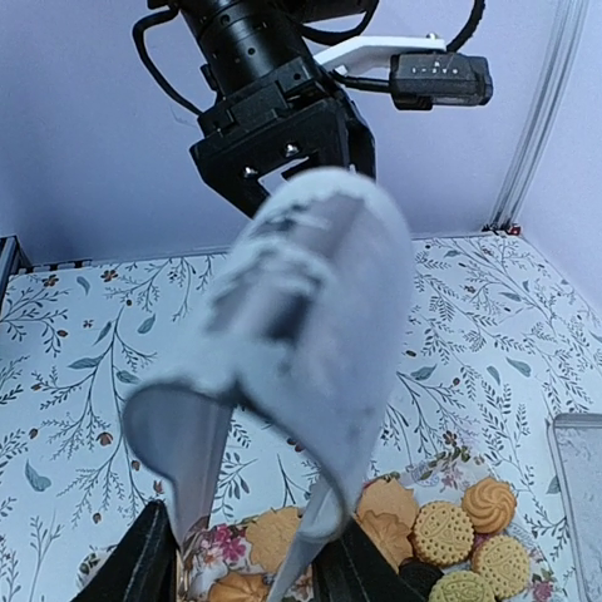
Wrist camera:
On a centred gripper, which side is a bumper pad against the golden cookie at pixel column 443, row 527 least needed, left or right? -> left
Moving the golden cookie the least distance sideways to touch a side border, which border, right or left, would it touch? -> right
